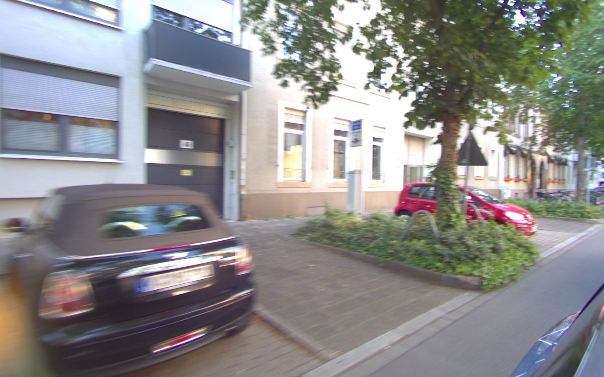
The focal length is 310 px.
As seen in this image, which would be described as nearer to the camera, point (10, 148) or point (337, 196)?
point (10, 148)

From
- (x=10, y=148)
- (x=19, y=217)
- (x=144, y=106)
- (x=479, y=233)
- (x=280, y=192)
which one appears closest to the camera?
(x=19, y=217)

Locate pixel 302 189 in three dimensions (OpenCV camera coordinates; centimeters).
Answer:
(17, 17, 1105)

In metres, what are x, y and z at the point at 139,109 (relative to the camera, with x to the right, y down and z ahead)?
(-3.84, -1.76, 7.59)

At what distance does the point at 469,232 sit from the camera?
5268mm

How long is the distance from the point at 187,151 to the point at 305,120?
4306 millimetres

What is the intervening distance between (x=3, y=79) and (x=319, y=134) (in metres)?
8.48

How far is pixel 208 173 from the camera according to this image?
9482mm

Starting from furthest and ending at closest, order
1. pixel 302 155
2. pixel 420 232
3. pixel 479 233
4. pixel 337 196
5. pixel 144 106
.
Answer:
pixel 337 196
pixel 302 155
pixel 144 106
pixel 420 232
pixel 479 233

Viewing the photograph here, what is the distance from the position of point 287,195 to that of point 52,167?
247 inches

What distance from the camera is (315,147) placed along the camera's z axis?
11.4 m

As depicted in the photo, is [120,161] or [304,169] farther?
[304,169]

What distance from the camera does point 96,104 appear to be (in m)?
7.08

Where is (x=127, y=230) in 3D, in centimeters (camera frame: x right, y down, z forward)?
(-215, 55, 393)

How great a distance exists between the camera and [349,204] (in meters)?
8.94

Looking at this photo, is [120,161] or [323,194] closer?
[120,161]

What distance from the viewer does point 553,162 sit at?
32966 millimetres

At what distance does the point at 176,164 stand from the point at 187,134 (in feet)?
2.91

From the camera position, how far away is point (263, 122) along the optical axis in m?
9.97

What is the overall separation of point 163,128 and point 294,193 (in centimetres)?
453

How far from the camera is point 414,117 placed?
7.15 metres

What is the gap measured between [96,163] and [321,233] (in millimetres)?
5350

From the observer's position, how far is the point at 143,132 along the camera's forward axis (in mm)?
7759
